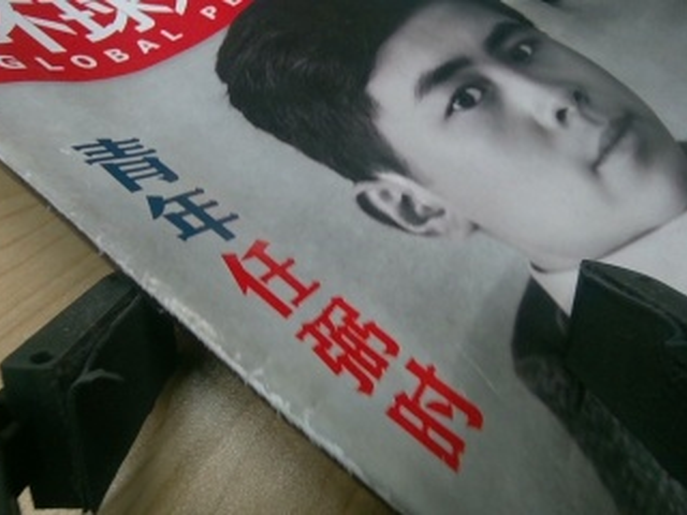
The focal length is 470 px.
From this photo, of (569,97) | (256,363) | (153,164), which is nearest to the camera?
(256,363)

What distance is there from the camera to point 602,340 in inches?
3.11

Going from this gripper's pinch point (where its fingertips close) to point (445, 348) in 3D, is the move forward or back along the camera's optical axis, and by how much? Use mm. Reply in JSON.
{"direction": "back", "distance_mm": 23}

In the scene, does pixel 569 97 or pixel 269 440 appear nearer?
pixel 269 440

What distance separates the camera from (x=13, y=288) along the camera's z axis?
0.10 m

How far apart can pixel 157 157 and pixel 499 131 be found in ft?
0.29

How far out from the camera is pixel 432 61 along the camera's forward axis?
0.14 m

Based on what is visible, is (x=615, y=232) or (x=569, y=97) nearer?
(x=615, y=232)

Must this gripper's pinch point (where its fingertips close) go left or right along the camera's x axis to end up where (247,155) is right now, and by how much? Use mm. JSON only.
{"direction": "left", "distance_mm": 26}

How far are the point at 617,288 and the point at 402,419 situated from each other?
0.04 meters

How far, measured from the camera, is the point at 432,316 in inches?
3.71

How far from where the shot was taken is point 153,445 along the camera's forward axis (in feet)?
0.29

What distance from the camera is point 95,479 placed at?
59mm

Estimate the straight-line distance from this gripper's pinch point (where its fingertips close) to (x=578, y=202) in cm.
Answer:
5.7

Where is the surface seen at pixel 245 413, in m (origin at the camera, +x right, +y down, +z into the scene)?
(-0.020, 0.032, 0.094)

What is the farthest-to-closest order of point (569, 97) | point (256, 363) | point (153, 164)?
point (569, 97) > point (153, 164) > point (256, 363)

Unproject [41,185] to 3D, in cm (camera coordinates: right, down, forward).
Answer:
(-5.9, -1.4, 8.7)

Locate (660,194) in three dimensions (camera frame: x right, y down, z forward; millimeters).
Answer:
(82, -17, 125)

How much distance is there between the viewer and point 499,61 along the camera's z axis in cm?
14.6

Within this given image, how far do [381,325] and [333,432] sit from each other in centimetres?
2.4

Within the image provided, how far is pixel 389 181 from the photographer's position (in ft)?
0.36

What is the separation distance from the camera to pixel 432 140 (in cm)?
12.1

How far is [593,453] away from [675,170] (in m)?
0.09

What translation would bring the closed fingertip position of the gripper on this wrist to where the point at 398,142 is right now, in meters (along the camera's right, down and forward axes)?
(0.010, -0.037, 0.005)

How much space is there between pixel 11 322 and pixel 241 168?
0.198 feet

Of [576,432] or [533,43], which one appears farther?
[533,43]

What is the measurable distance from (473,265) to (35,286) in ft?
0.32
